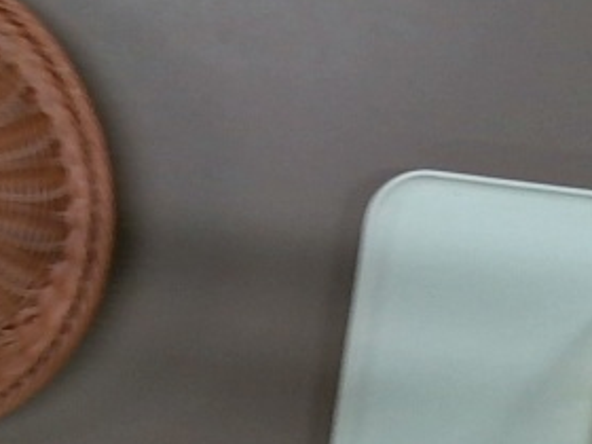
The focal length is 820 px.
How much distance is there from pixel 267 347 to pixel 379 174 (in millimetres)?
128

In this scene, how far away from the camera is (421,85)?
492 millimetres

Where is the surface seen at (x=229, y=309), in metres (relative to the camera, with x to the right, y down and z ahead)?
(-0.042, 0.055, 0.512)

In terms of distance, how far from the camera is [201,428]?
525 mm

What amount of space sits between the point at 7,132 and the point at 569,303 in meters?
0.355

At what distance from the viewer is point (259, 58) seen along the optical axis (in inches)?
19.25

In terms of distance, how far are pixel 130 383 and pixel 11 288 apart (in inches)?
3.81

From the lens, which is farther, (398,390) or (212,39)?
(398,390)

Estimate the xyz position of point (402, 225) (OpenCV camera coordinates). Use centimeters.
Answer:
(6.3, 0.2, 50.2)

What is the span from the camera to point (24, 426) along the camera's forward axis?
1.719ft

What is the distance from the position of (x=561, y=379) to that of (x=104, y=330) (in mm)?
288

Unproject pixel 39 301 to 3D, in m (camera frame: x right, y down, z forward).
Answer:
(-0.159, 0.049, 0.493)

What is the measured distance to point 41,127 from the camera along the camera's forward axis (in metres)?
0.482

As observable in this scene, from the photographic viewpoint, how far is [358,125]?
495 millimetres

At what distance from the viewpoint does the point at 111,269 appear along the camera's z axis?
50.8 cm

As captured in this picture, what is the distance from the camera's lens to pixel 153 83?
0.490 metres

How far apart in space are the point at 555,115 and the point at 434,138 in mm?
70

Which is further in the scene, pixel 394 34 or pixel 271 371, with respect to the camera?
pixel 271 371

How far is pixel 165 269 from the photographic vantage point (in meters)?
0.508

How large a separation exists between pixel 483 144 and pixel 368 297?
0.113 meters

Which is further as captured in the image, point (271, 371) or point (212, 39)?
point (271, 371)
